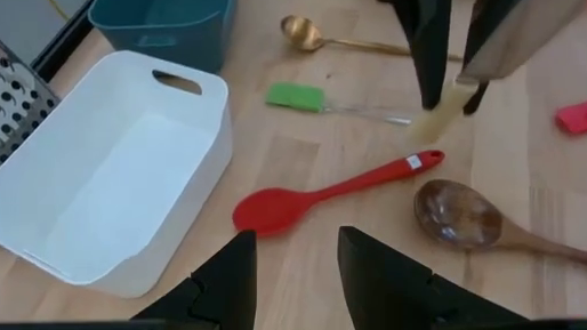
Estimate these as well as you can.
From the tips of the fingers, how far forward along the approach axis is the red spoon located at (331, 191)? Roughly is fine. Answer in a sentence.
The forward distance from the fingertips along the gripper's pointing direction to the red spoon located at (331, 191) is 21 centimeters.
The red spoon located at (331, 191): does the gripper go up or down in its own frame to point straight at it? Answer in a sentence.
In the gripper's frame, pointing straight at the red spoon located at (331, 191) requires the gripper to move down.
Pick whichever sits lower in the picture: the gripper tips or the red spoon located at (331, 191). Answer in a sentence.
The gripper tips are lower in the picture.
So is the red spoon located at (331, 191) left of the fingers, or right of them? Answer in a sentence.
The side of the gripper that the red spoon located at (331, 191) is on is the right.
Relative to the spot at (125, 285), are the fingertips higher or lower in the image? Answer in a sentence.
The fingertips are higher in the image.
